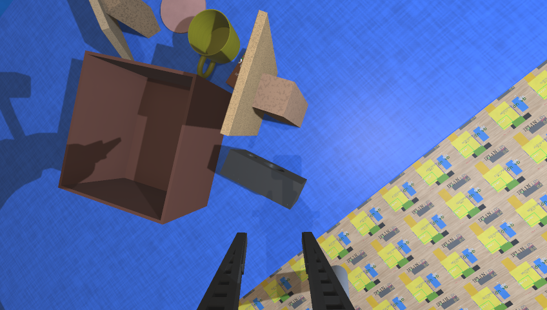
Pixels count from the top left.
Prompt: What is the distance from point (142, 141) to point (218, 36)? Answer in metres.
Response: 0.265

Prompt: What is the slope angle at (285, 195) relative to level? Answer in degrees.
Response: 0

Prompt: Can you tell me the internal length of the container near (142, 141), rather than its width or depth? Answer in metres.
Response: 0.217

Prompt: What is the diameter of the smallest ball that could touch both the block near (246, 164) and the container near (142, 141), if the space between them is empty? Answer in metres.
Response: 0.042

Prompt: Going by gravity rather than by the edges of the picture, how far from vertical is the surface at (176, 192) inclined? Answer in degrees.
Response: 0

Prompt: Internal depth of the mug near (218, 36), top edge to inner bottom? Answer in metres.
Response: 0.058

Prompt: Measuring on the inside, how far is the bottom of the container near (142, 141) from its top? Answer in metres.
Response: 0.140

